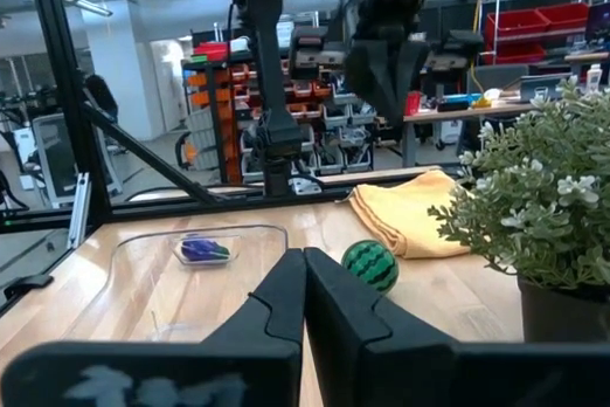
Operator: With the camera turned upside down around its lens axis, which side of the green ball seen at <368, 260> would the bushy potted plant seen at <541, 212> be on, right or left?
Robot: Left.
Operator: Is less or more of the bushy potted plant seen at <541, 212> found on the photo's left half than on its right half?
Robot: Less.
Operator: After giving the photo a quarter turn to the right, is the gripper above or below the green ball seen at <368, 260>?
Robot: Above.
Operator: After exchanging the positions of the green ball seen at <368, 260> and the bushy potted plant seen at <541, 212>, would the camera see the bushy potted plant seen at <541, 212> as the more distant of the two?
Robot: Yes.
